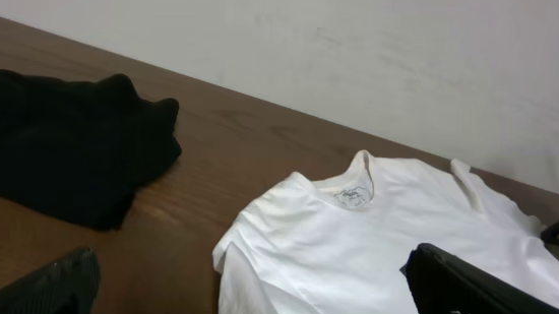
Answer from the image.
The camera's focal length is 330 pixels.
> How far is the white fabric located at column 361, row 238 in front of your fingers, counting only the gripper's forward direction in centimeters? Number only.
21.3
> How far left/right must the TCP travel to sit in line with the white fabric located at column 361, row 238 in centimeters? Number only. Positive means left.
-11.8
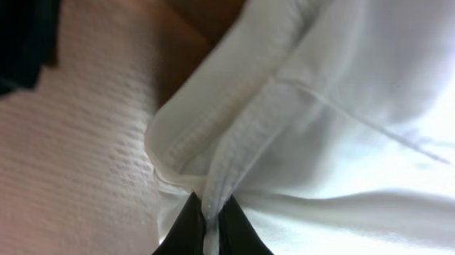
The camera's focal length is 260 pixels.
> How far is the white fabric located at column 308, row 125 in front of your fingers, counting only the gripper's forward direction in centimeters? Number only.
1.2
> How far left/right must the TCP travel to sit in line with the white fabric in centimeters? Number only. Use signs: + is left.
-3.7
